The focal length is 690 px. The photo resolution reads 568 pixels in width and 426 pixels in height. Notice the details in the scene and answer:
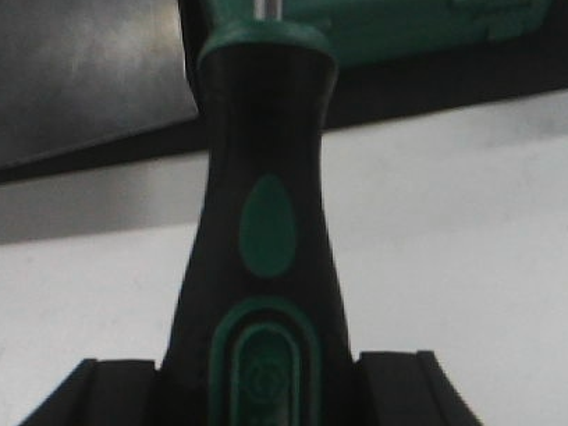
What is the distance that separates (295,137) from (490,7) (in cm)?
64.2

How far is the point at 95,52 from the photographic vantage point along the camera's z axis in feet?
2.31

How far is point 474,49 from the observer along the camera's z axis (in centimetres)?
73.1

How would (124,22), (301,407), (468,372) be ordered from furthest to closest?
(124,22)
(468,372)
(301,407)

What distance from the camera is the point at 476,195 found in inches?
25.14

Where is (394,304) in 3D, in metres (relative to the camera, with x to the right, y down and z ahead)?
(0.090, 0.074, 0.563)

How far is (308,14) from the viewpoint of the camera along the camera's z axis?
655mm

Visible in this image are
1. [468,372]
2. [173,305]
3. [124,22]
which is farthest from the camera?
[124,22]

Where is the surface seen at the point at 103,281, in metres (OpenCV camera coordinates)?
(-0.157, 0.060, 0.593)

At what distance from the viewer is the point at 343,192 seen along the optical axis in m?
0.65

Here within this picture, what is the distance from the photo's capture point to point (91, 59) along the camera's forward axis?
698 mm

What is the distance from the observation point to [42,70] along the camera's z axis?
698 millimetres

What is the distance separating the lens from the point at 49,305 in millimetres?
579

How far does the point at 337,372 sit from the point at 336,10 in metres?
0.60

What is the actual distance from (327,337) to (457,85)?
660 millimetres

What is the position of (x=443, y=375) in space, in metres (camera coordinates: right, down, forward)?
(0.024, 0.024, 0.103)

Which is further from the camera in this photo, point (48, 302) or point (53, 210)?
point (53, 210)

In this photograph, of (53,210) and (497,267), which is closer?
(497,267)

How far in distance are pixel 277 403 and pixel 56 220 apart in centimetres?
58.8

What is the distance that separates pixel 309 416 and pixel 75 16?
740 millimetres

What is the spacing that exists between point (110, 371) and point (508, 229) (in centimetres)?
55.3

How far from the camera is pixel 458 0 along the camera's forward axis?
675mm

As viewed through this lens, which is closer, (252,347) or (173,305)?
(252,347)
